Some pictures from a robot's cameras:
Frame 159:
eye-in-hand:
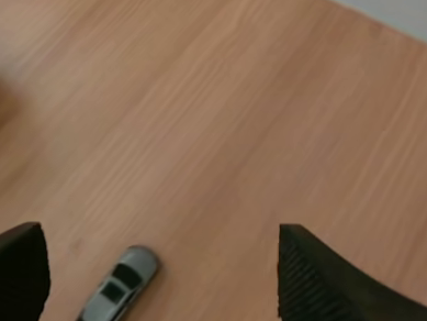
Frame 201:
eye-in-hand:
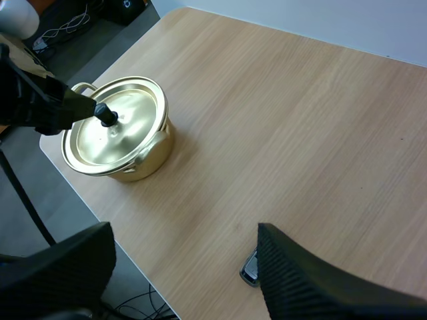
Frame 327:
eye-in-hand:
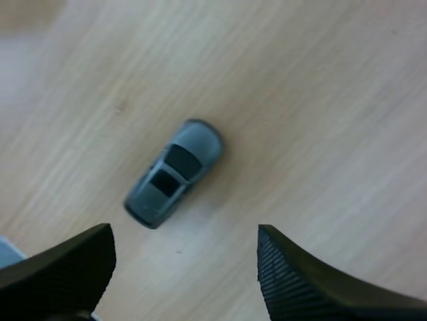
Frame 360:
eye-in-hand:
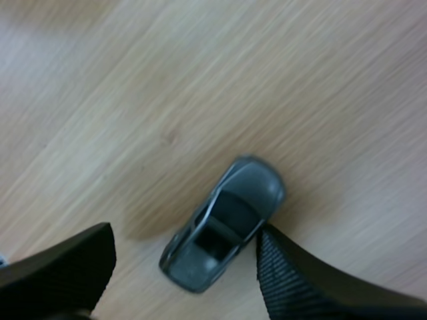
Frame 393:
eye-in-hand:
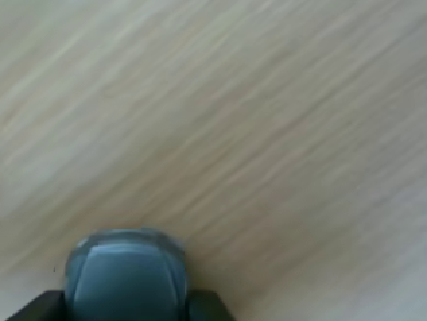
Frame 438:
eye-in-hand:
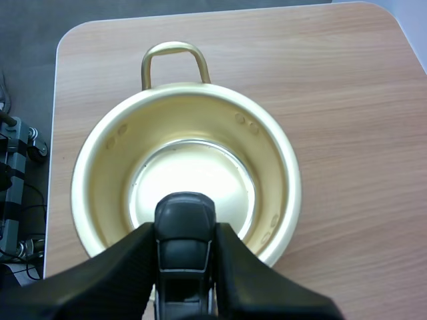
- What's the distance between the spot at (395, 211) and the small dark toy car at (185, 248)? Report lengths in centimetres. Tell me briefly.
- 24.8 centimeters
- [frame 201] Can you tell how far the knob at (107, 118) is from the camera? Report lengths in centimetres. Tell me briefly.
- Around 35.2 centimeters.
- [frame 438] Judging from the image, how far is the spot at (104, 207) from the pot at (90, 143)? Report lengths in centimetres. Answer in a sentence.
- I'd say 5.3 centimeters.
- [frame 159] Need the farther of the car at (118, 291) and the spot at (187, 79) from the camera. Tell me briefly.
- Looks like the spot at (187, 79).
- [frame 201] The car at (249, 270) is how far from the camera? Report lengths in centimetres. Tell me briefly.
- Around 27.7 centimeters.
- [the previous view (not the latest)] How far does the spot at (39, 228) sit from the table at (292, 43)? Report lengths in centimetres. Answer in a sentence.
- I get 7.2 centimeters.
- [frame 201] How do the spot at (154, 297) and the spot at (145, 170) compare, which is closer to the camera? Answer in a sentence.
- It looks like the spot at (145, 170) is nearer.
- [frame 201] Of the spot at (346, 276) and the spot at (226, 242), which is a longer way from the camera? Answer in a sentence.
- I'd go with the spot at (226, 242).
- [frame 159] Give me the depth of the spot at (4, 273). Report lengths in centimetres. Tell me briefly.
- Close to 9.6 centimeters.
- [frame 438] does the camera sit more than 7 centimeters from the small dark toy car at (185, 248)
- Yes.
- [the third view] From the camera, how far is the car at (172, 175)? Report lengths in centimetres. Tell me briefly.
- Somewhere near 13.7 centimeters.
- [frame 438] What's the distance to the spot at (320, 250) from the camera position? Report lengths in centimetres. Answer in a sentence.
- I'd say 24.1 centimeters.
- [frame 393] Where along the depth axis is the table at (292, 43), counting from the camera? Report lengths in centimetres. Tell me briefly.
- 11.8 centimeters, roughly.
